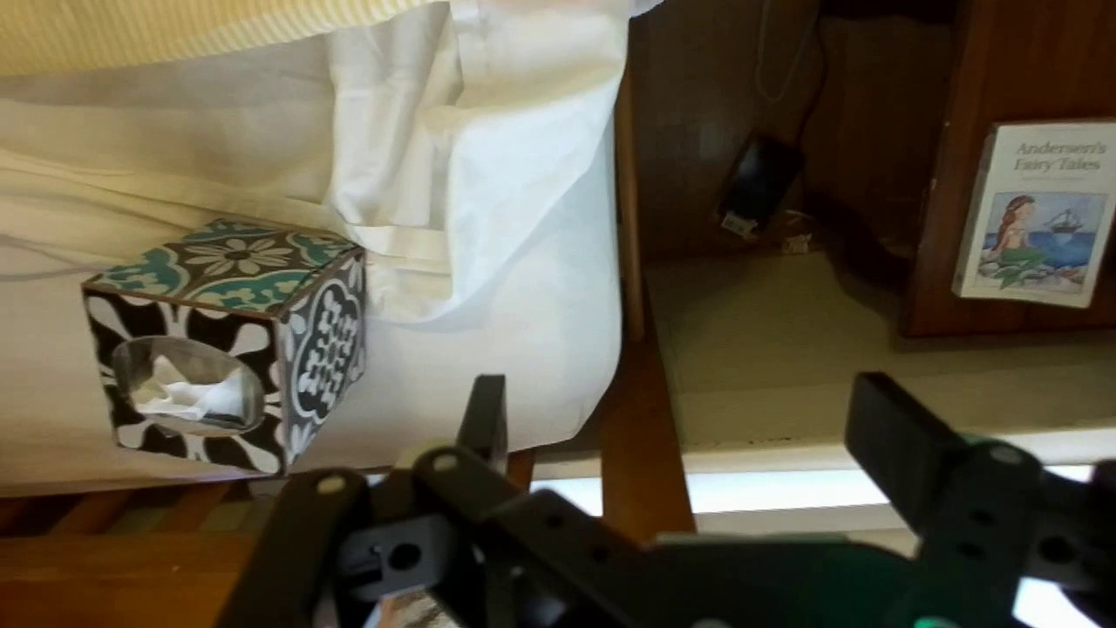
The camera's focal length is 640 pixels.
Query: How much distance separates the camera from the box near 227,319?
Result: about 35.1 centimetres
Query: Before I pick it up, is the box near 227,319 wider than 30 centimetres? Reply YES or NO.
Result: NO
